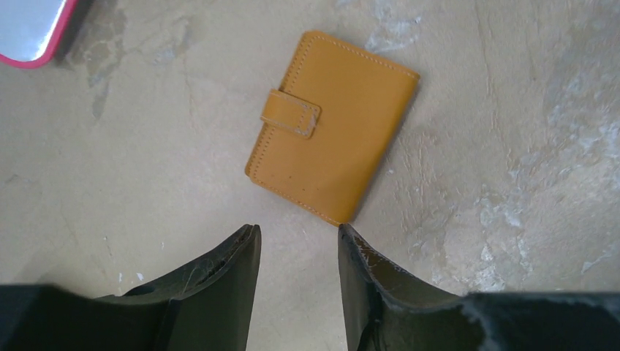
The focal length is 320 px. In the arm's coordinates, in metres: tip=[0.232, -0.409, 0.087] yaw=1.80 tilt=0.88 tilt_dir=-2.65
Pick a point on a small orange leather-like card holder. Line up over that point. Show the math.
Small orange leather-like card holder: at (336, 105)
Spot straight below the gripper: (326, 219)
Offset right in the picture ~ 0.007 m
Offset up in the picture ~ 0.069 m
Picture right, in the arm's axes = (cos(yaw), sin(yaw)) = (cos(1.80), sin(1.80)) = (-0.227, 0.974)
Picture up, in the arm's axes = (-sin(yaw), cos(yaw)) = (-0.974, -0.227)
Move = offset right * picture right + offset up * picture up = 0.007 * (-0.227, 0.974) + 0.069 * (-0.974, -0.227) = (-0.069, -0.009) m
Target = tip + move = (0.232, -0.409) + (-0.069, -0.009) = (0.163, -0.418) m
Length of the move = sqrt((-0.069)**2 + (-0.009)**2) = 0.070 m
Lined up already (within 0.02 m)? 0.070 >= 0.02, so no
